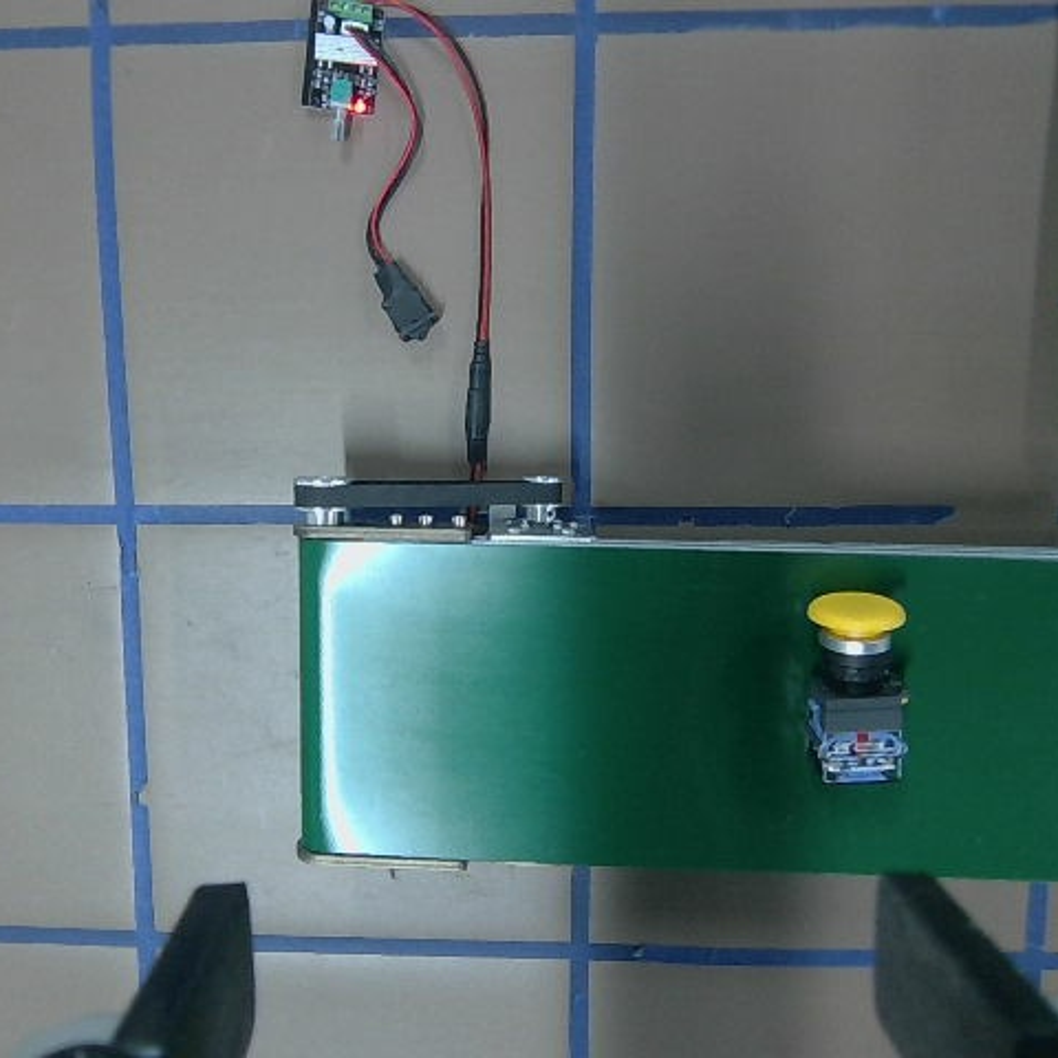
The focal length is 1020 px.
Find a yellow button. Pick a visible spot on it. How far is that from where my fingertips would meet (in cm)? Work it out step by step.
Where the fingertips would meet: at (554, 899), depth ~ 16.0 cm
Yellow button: at (854, 616), depth ~ 43.6 cm
Forward = object depth - fingertip depth = 43.6 - 16.0 = 27.6 cm
Right of the fingertips ~ 14.9 cm
Down from the fingertips ~ -2.2 cm
Distance = sqrt(forward**2 + right**2 + down**2) = sqrt(27.6**2 + 14.9**2 + (-2.2)**2) = 31.4 cm
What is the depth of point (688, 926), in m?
0.549
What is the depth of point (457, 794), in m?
0.471
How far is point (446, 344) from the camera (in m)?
0.517
